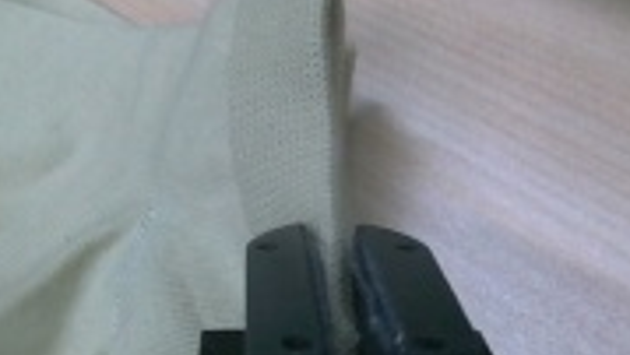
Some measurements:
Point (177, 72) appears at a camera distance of 16.5 centimeters.
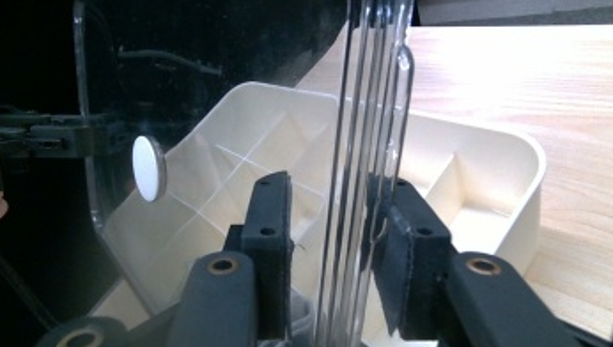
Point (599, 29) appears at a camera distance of 31.9 centimeters.
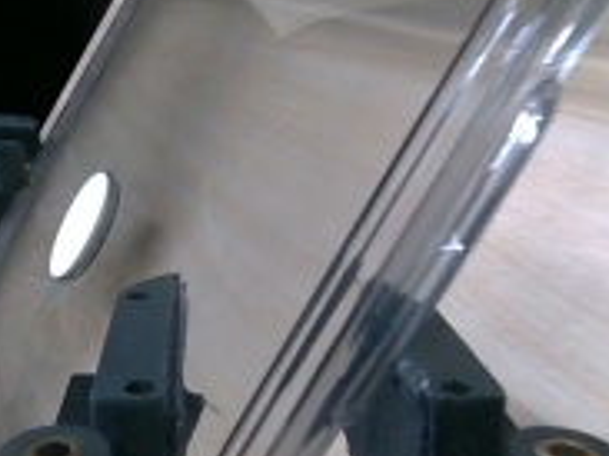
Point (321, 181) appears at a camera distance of 16.4 centimeters.
